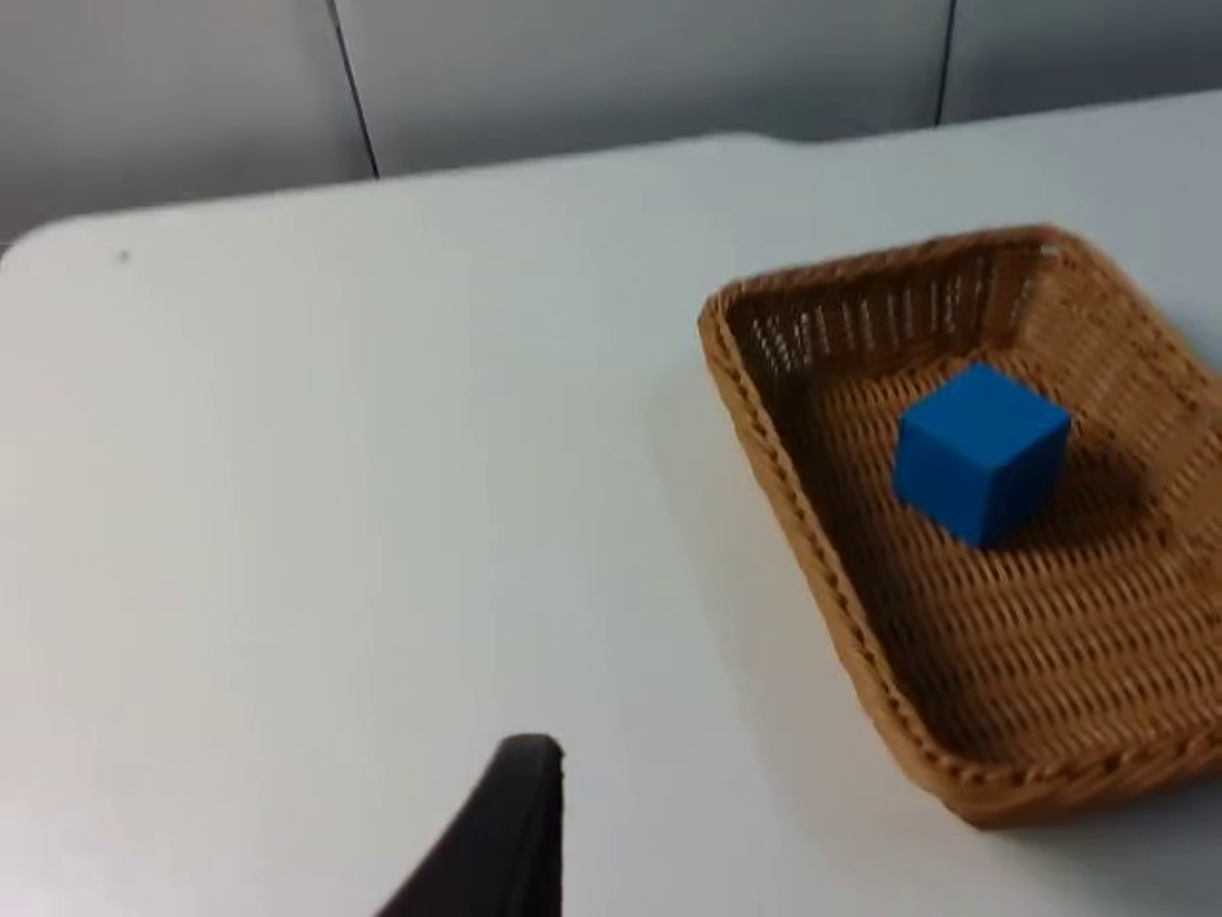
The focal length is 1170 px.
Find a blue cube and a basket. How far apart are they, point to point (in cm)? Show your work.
Blue cube: pixel (982, 444), depth ≈ 48.6 cm
Basket: pixel (1037, 677), depth ≈ 46.7 cm
Difference across the image ≈ 9.4 cm
Depth difference = 48.6 - 46.7 = 1.9 cm
Distance = sqrt(difference across the image^2 + depth difference^2) = sqrt(9.4^2 + 1.9^2) = 9.6 cm
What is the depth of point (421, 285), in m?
0.709
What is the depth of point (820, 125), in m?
0.868
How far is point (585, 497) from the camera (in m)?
0.570
